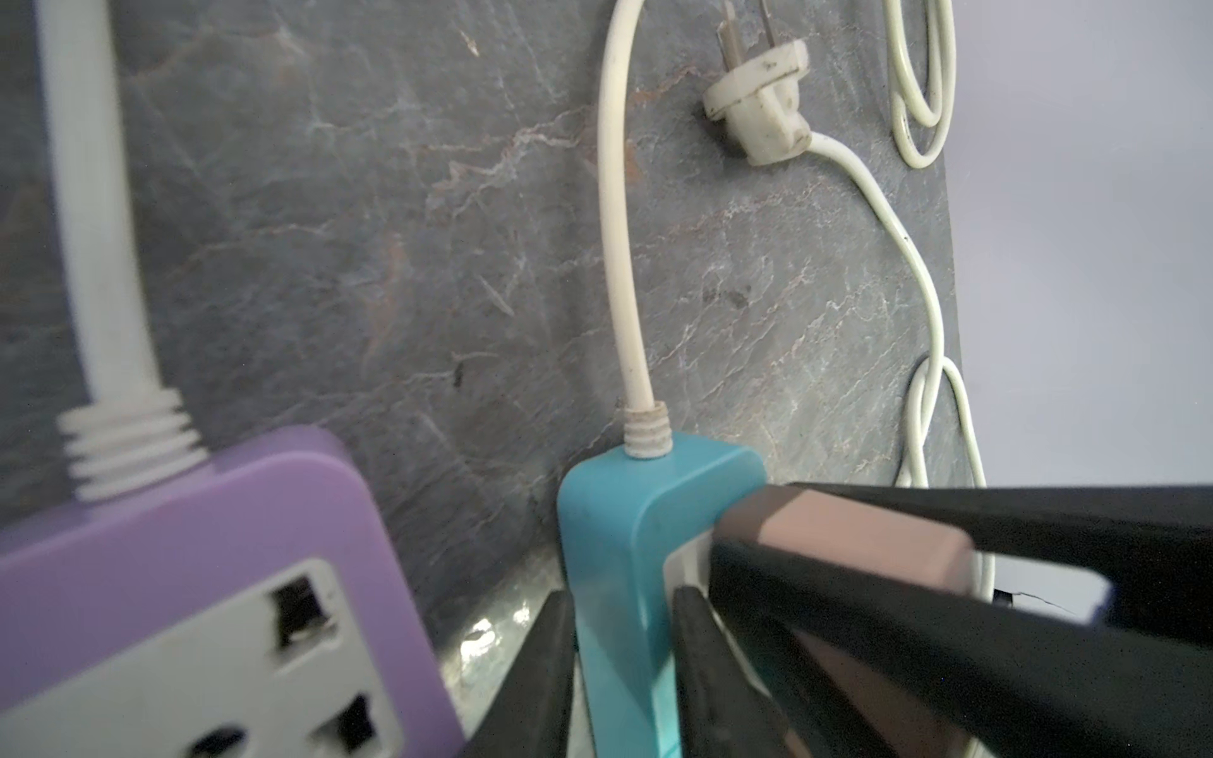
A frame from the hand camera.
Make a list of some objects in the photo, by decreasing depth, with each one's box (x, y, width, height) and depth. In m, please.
- white power plug: [703, 3, 109, 162]; 0.131 m
- white power plug: [0, 558, 405, 200]; 0.057 m

